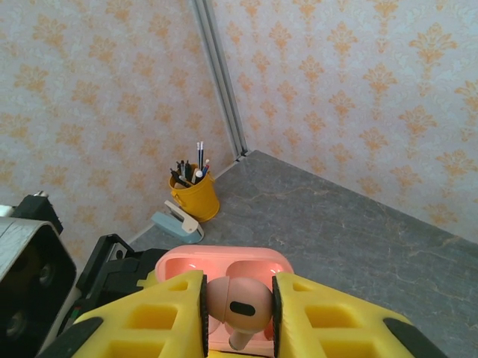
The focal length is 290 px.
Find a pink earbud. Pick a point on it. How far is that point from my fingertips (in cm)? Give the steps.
Where the fingertips would meet: at (243, 286), depth: about 9.3 cm
Pink earbud: at (240, 301), depth: about 8.6 cm
Ahead = object depth - fingertip depth = 8.6 - 9.3 = -0.7 cm
Right of the fingertips: about -0.1 cm
Down from the fingertips: about 0.2 cm
Straight-line distance = sqrt(ahead^2 + right^2 + down^2) = sqrt((-0.7)^2 + (-0.1)^2 + 0.2^2) = 0.7 cm
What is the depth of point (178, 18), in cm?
67.8
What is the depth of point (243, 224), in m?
0.690
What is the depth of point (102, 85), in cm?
62.2
